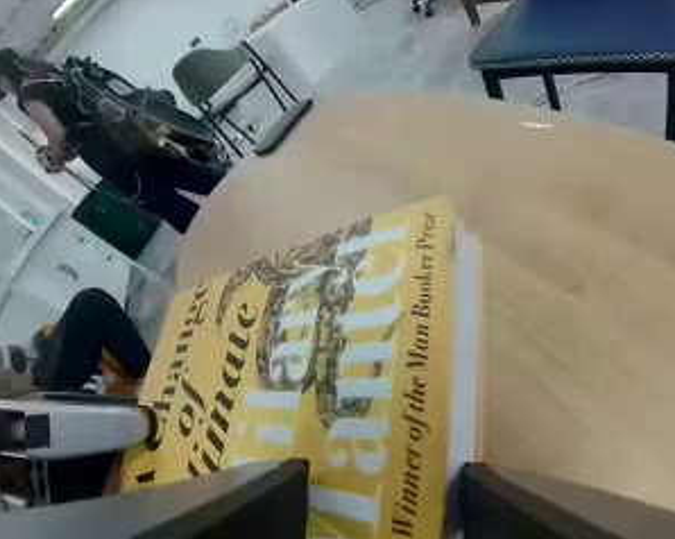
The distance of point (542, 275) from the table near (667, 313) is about 0.3ft.
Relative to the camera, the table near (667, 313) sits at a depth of 0.4ft.
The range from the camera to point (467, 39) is 5.0ft.
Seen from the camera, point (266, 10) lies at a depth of 14.3ft.
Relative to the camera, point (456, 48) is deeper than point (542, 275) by 4.4ft.
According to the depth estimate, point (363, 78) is 6.6ft from the camera.
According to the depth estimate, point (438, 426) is 0.3ft from the camera.
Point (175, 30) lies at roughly 12.9ft from the camera.
